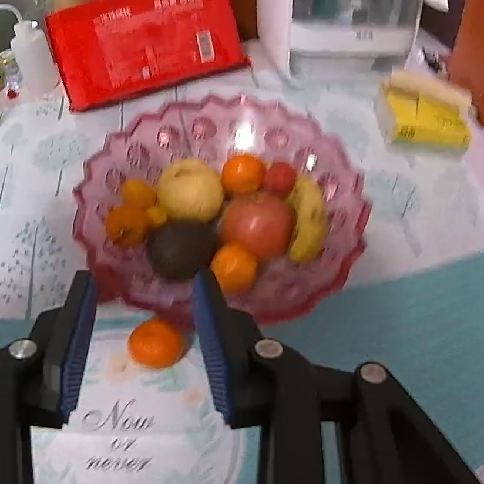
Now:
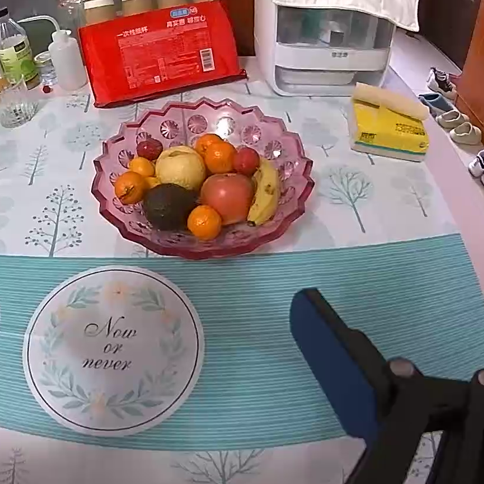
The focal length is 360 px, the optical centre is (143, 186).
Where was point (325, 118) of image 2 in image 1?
[351, 113]
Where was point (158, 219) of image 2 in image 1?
[170, 268]
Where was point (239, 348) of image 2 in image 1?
hidden
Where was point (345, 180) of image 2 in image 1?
[388, 190]
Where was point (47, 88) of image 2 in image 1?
[12, 94]
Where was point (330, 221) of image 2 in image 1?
[379, 244]
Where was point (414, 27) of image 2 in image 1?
[442, 1]
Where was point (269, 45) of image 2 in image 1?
[282, 25]
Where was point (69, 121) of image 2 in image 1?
[40, 133]
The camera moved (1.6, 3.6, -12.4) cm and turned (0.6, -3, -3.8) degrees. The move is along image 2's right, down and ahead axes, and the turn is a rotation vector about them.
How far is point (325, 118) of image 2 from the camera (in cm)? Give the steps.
Match in image 1: (351, 113)
Lens distortion: too large to triangulate
Depth: about 57.1 cm
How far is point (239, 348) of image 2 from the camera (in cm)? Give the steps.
Match in image 1: hidden, so can't triangulate
Depth: about 34.4 cm
